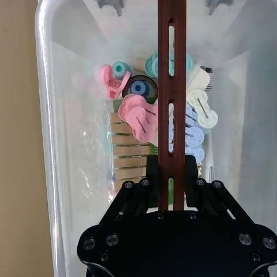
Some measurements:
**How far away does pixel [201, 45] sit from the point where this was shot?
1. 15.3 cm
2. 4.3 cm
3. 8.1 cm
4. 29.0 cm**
4

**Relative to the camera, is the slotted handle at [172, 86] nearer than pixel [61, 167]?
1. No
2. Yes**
2

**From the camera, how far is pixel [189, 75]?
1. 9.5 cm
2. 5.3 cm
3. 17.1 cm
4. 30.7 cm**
4

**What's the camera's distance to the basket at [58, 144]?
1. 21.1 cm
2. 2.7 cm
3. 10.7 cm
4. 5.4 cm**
1

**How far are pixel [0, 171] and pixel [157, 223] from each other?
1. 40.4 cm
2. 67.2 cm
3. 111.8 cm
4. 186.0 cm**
1

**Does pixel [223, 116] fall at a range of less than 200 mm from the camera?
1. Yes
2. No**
2

